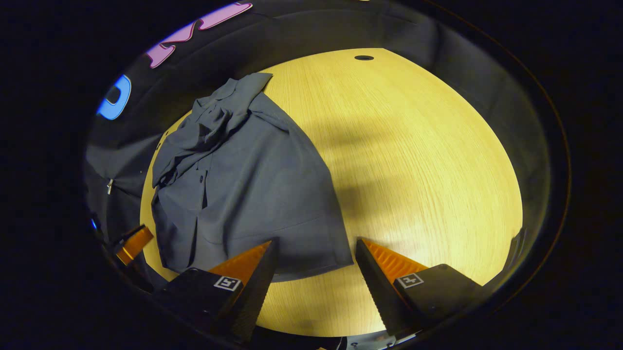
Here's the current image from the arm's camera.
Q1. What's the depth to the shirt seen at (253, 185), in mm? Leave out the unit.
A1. 193

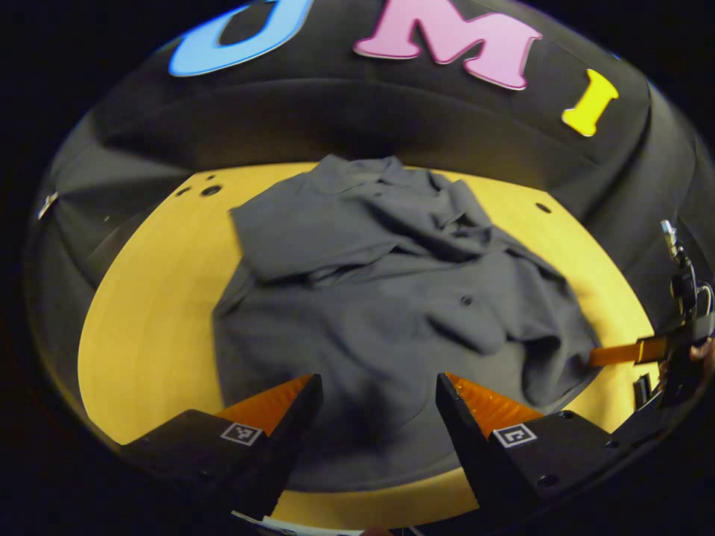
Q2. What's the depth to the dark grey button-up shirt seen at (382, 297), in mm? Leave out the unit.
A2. 224

